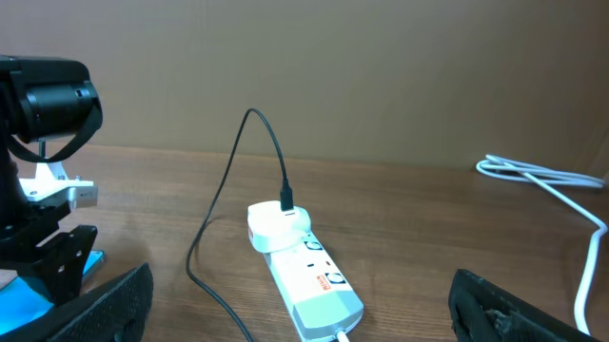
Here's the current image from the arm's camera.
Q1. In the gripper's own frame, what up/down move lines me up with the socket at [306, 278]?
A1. 15.7cm down

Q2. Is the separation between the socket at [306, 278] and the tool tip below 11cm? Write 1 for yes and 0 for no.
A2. 0

